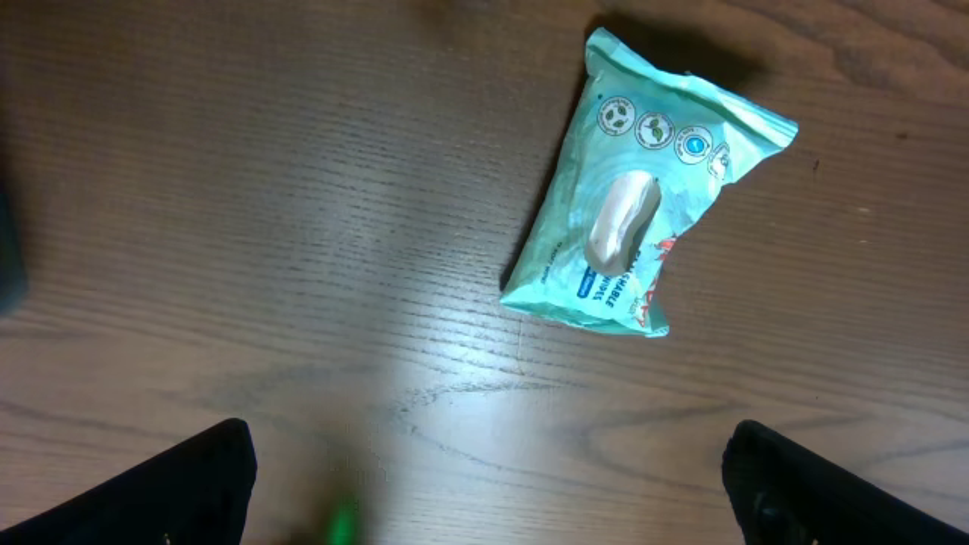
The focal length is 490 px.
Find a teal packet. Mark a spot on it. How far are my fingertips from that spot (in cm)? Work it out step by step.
Where the fingertips would meet: at (483, 447), depth ≈ 9.5 cm
Teal packet: at (668, 137), depth ≈ 18.0 cm
Forward = object depth - fingertip depth = 18.0 - 9.5 = 8.5 cm
Right of the fingertips ≈ 6.7 cm
Down from the fingertips ≈ -8.4 cm
Distance = sqrt(forward^2 + right^2 + down^2) = sqrt(8.5^2 + 6.7^2 + (-8.4)^2) = 13.7 cm
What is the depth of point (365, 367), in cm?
27.3
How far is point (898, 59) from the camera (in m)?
0.206
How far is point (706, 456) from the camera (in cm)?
31.7
